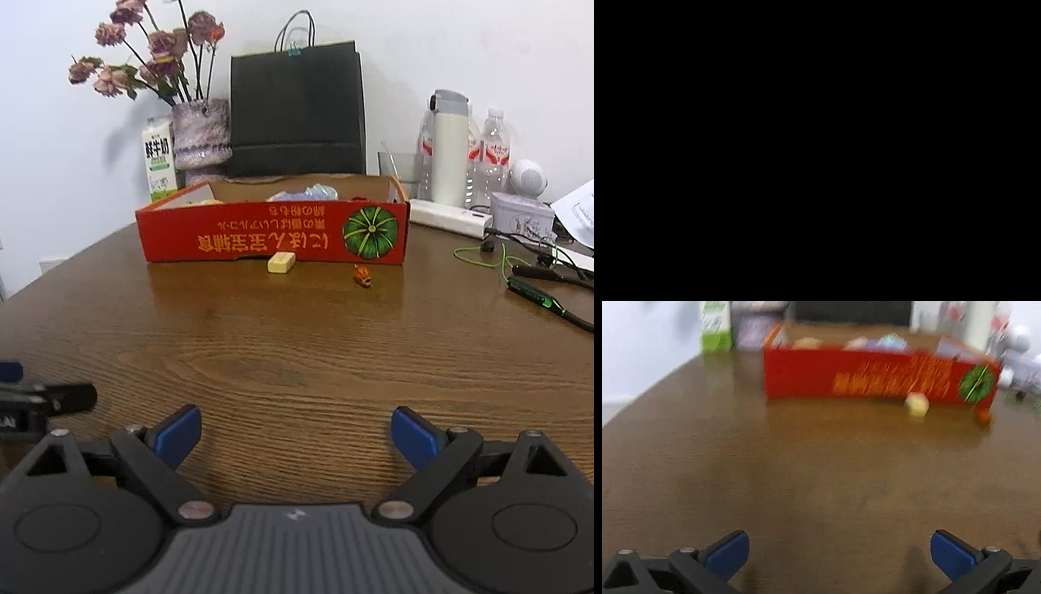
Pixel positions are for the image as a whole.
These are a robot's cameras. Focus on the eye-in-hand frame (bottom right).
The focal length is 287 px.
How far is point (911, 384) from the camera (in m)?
0.353
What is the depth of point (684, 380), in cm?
41.5
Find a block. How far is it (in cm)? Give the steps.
Location: (916, 405)
Opposite edges: (904, 405), (929, 405)
Size in pixels = 929 - 904 = 25 px
True size ~ 3.1 cm
Distance = focal length * true size / size in pixels = 287 * 3.1 / 25 = 35.6 cm
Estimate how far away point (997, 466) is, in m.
0.254
